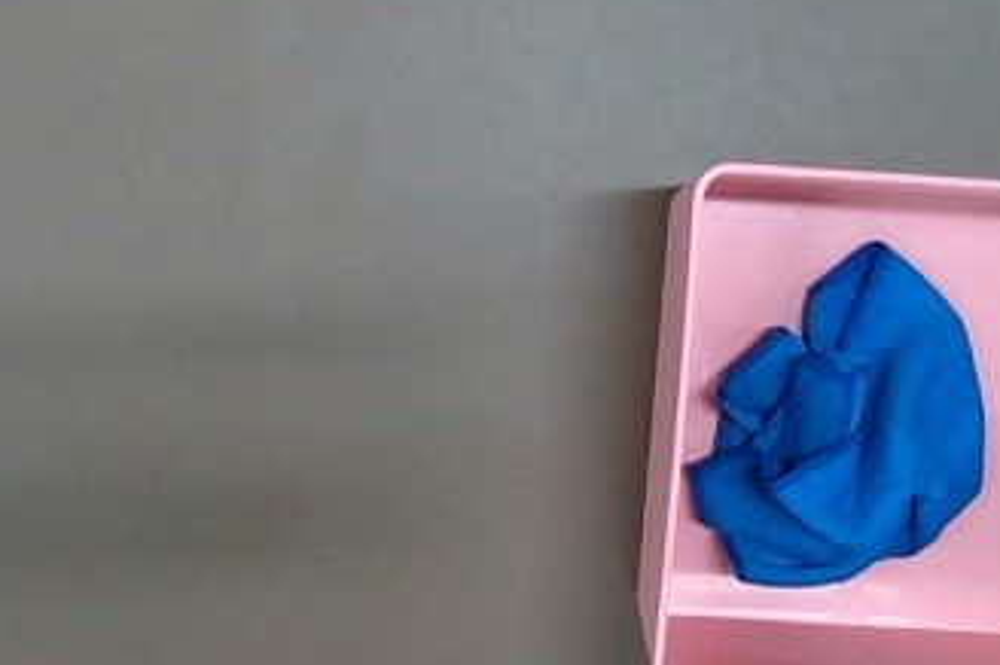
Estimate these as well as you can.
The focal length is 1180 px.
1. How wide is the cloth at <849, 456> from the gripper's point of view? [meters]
0.162 m
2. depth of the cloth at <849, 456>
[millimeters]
562 mm
